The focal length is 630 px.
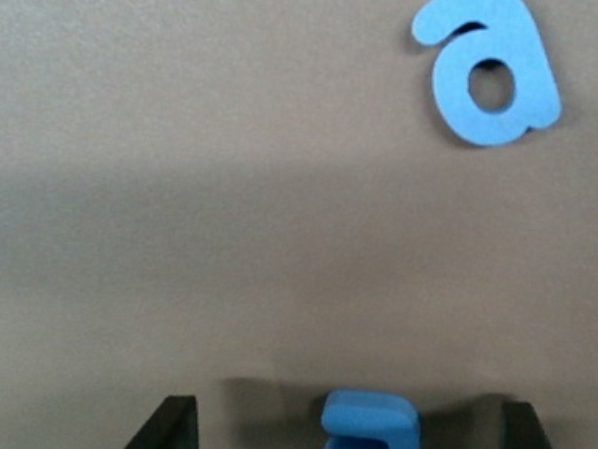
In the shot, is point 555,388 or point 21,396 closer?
point 555,388

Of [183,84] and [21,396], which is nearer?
[183,84]

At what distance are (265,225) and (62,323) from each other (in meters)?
0.062

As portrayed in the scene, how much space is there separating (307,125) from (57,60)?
60 millimetres

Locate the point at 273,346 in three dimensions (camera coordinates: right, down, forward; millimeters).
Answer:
(-6, 30, 159)

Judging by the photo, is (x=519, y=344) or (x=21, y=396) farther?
(x=21, y=396)

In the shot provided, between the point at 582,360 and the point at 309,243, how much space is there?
0.231ft

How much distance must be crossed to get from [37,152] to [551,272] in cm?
12.5

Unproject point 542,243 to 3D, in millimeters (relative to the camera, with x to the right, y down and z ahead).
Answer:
(55, 4, 136)

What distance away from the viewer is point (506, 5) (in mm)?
118

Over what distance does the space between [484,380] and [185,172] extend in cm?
8.7

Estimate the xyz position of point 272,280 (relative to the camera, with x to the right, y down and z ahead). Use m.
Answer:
(-0.006, 0.013, 0.154)

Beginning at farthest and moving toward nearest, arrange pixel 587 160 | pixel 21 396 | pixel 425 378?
pixel 21 396, pixel 425 378, pixel 587 160

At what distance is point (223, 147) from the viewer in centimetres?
14.8

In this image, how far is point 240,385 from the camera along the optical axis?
6.50 inches

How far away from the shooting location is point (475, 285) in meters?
0.142

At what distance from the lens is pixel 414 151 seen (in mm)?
137

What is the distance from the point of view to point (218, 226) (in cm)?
15.4

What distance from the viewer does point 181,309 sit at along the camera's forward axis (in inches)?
6.41

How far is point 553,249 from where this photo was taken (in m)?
0.136

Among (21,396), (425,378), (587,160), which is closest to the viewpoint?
(587,160)

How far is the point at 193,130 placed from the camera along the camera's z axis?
0.487 ft

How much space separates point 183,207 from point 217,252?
0.013 metres
